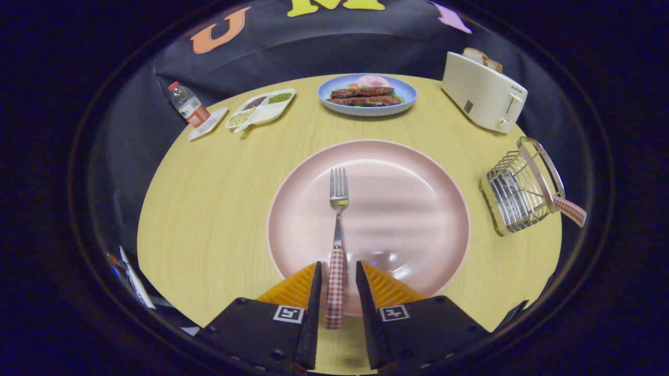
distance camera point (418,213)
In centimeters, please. 15.8 centimeters.
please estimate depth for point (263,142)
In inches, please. 10.2 inches.
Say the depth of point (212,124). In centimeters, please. 31.6 centimeters.
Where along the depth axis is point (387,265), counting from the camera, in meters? 0.134 meters.
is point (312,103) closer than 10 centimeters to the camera No.
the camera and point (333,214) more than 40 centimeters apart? No.
